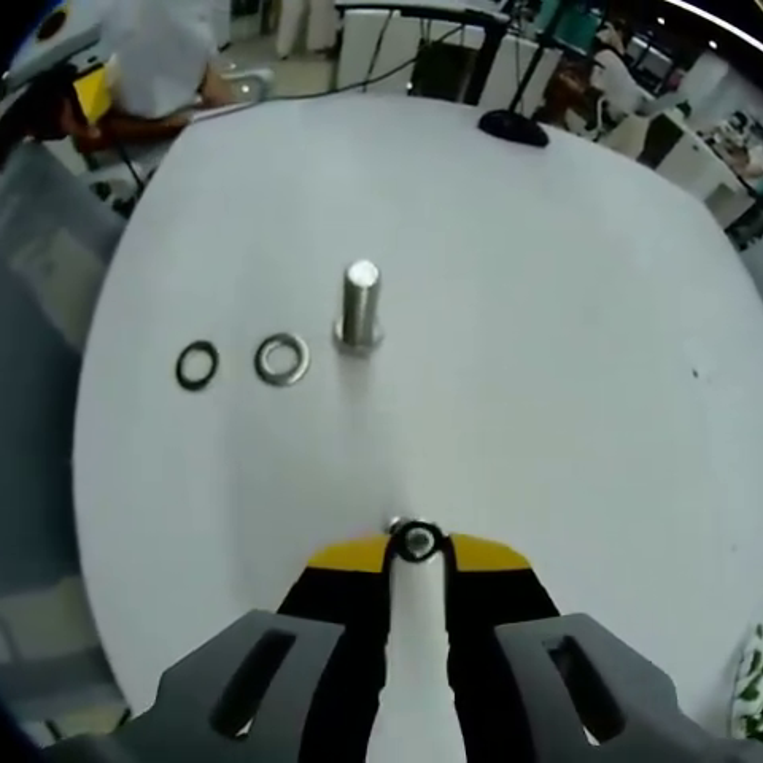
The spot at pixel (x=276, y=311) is zero inches above the work surface.
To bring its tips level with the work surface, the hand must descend two inches.
